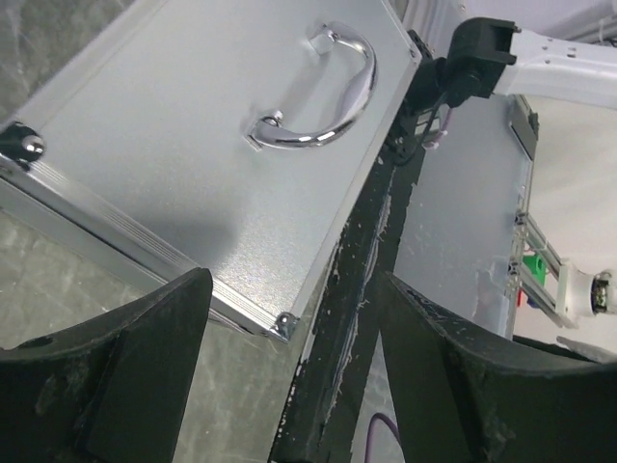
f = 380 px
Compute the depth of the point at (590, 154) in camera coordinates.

170.7 cm

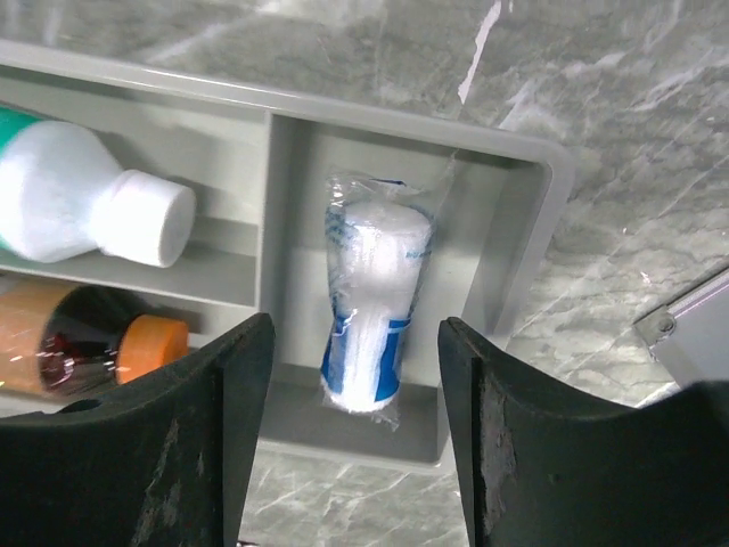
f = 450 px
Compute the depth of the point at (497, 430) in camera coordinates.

8.5 cm

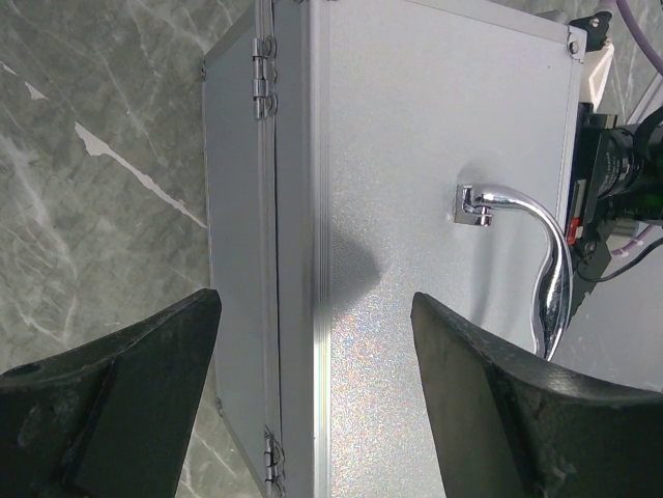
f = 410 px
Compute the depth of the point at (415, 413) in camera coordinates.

18.4 cm

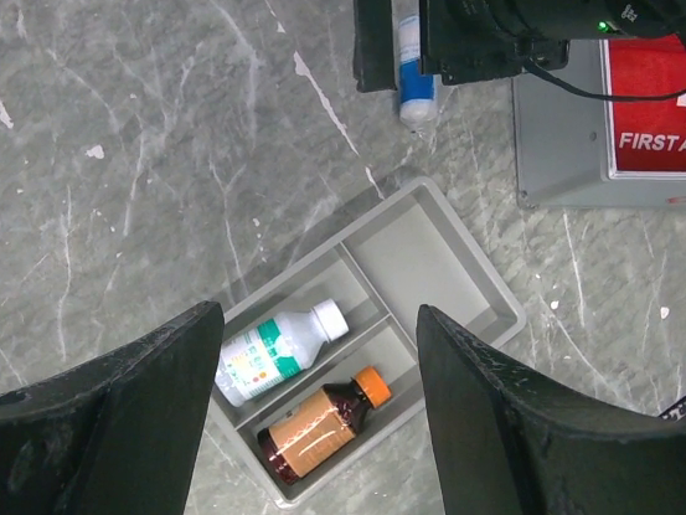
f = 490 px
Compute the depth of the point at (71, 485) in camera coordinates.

7.1 cm

